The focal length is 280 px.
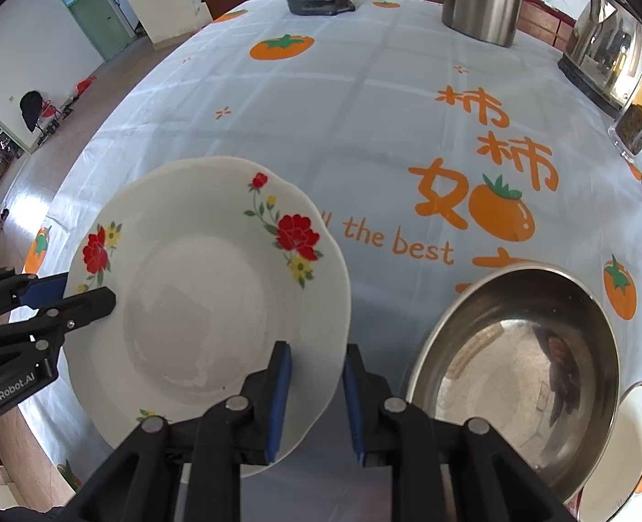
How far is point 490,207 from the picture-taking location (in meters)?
0.174

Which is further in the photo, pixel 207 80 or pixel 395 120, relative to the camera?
pixel 207 80

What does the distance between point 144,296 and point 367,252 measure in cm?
14.4

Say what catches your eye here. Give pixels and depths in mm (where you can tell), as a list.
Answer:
- white dish (623, 453)
- steel bowl (513, 371): 120 mm
- glass jar (640, 110)

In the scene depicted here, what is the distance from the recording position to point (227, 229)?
0.152 m

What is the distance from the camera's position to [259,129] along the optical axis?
0.230 m

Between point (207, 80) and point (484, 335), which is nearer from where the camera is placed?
point (484, 335)

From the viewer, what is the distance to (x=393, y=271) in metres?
0.166

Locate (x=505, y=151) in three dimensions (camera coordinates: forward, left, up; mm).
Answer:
(192, -161, 99)

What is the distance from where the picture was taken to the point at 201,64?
318 millimetres

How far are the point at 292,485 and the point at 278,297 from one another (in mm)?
114

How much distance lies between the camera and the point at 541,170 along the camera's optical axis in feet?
0.595

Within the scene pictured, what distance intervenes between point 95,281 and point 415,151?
24.6cm

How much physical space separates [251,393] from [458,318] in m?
0.083

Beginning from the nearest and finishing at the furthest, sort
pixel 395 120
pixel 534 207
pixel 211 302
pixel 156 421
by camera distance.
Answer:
pixel 156 421 < pixel 211 302 < pixel 534 207 < pixel 395 120

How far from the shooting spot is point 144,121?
11.09 inches

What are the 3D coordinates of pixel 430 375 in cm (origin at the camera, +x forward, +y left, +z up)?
(10.0, -4.5, -4.5)

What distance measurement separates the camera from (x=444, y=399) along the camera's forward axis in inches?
4.68
